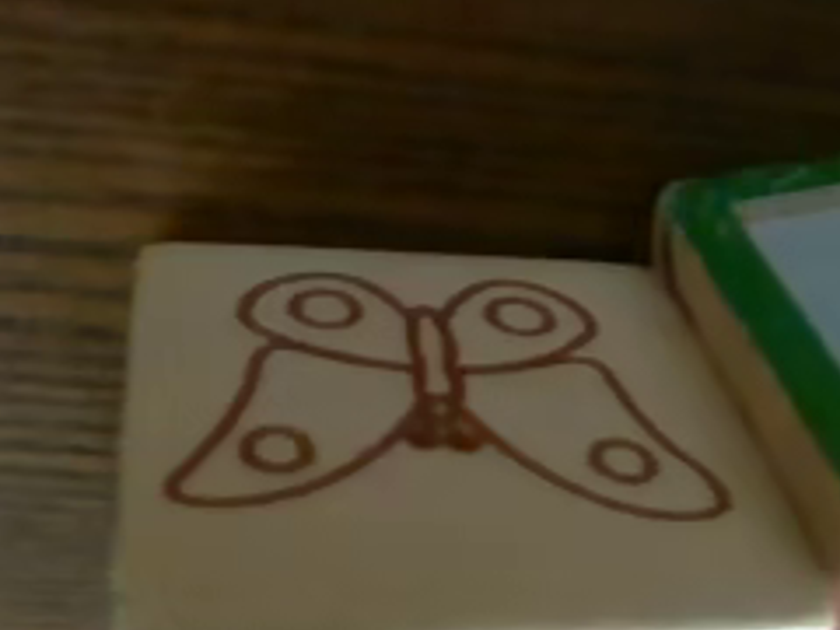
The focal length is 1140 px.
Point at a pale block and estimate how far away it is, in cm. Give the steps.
Pixel: (470, 621)
Edge pixels: (117, 612), (831, 612)
Size in the image = 831 - 117 = 714 px
True size ≈ 2.9 cm
Distance from the camera = focal length · true size / size in the image = 1140 · 2.9 / 714 = 4.6 cm
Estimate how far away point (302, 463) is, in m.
0.051
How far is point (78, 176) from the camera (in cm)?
6.3
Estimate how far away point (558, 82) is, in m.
0.063
